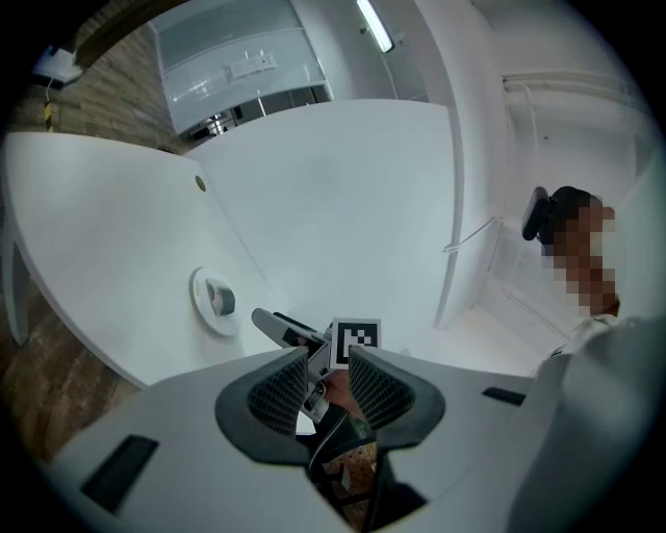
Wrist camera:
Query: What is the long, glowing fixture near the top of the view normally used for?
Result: It is normally used to light up the room.
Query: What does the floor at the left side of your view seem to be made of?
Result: Wood, or a wood-look material
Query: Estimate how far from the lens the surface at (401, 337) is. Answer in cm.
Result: 166.9 centimeters
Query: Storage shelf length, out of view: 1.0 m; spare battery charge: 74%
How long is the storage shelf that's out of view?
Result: 1.0 m
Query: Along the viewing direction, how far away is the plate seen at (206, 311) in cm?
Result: 24.9 centimeters
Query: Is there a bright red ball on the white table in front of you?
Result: No, there isn't.
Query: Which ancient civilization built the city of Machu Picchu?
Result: The Inca
